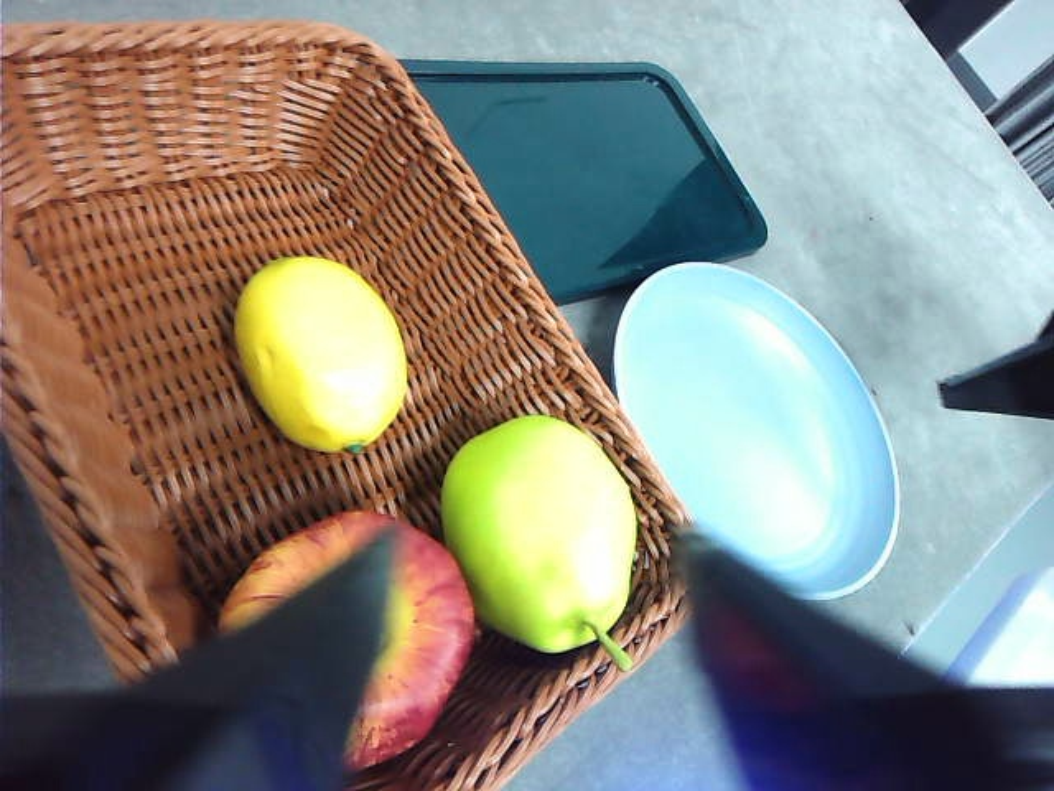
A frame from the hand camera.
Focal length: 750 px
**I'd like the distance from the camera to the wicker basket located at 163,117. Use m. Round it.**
around 0.30 meters

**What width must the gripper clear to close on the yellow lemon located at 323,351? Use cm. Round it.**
around 6 centimeters

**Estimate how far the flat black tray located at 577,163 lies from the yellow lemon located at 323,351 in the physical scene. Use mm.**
around 261 millimeters

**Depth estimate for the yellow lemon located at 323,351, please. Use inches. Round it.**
around 10 inches

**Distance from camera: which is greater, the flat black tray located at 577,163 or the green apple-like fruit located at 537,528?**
the flat black tray

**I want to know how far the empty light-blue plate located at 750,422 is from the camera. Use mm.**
around 440 millimeters

